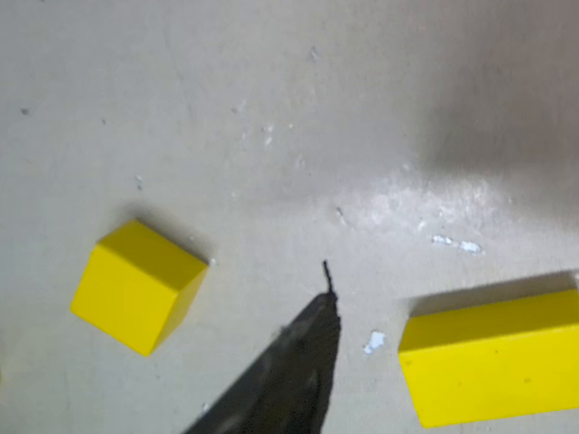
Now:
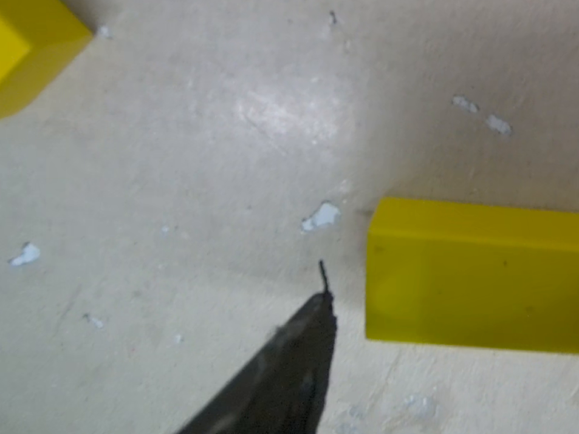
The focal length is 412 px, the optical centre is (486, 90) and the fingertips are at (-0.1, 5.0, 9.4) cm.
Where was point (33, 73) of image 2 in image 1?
[182, 301]
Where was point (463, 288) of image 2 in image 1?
[474, 377]
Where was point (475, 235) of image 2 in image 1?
[470, 337]
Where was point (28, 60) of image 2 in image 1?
[178, 299]
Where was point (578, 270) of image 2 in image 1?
[551, 344]
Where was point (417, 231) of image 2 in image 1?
[432, 343]
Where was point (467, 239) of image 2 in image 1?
[465, 341]
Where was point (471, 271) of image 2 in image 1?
[475, 363]
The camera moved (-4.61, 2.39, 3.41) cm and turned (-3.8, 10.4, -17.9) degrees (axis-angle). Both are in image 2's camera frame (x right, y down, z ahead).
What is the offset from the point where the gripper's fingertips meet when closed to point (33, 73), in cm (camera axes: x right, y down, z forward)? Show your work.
Match in image 1: (182, 301)
Lens distortion: small, but non-square pixels can throw off triangulation
Depth: about 8.7 cm
Right of the camera = (x - centre x) * depth / focal length = (33 - 486) * 8.7 / 412 = -9.6 cm
Down from the camera = (y - centre y) * depth / focal length = (73 - 90) * 8.7 / 412 = -0.4 cm
Offset = (right, down, depth) - fingertips = (-9.6, -0.4, 8.7) - (-0.1, 5.0, 9.4) = (-9.5, -5.4, -0.7) cm
Would closing now pinch that exact spot? no
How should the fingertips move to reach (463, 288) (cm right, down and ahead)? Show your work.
Match in image 1: (474, 377)
Lens distortion: small
Without the rotation = (474, 377) rotated by (3.8, -10.4, 17.9) degrees = (317, 320)
Parallax in x = 317 - 463 = -146 px
Pixels from centre = 317 - 486 = -169 px
Depth = (focal length * move right - pixels from centre * move ahead) / parallax = (412 * (-4.61) - (-169) * 3.41) / (-146) = (-1899.32 - (-576.29)) / (-146) = -1323.03 / (-146) = 9.1 cm
Right of the camera: about -0.5 cm
Down from the camera: about 4.1 cm
Offset = (right, down, depth) - fingertips = (-0.5, 4.1, 9.1) - (-0.1, 5.0, 9.4) = (-0.4, -0.9, -0.3) cm
Would closing now pinch that exact spot? maybe
